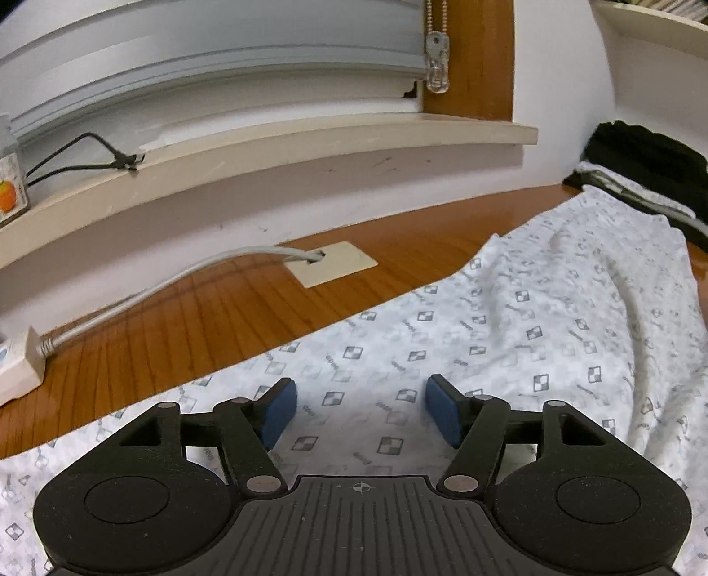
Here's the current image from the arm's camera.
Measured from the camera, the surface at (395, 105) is 42cm away.
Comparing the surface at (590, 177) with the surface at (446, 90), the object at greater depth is the surface at (590, 177).
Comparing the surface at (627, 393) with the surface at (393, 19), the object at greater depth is the surface at (393, 19).
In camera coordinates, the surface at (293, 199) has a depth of 31cm.
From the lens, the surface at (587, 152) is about 55cm away.
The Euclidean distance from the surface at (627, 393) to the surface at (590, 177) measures 61cm.
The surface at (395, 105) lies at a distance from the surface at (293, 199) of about 23cm.
